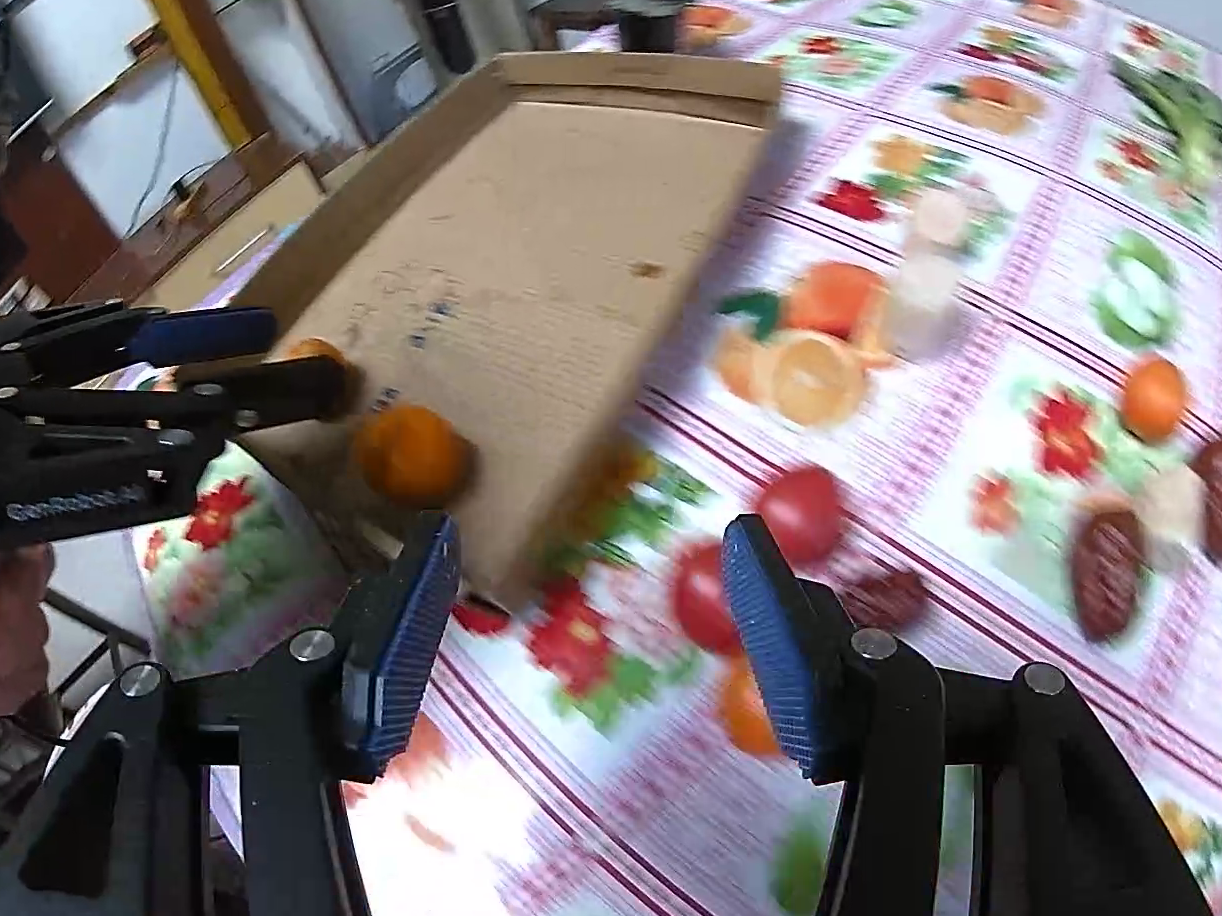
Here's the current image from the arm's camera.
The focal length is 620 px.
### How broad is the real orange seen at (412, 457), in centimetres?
4.2 cm

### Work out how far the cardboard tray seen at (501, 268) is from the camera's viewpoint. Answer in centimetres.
29.3 cm

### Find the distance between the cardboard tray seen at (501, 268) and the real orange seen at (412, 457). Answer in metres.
0.120 m

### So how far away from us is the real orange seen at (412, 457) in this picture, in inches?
8.0 in

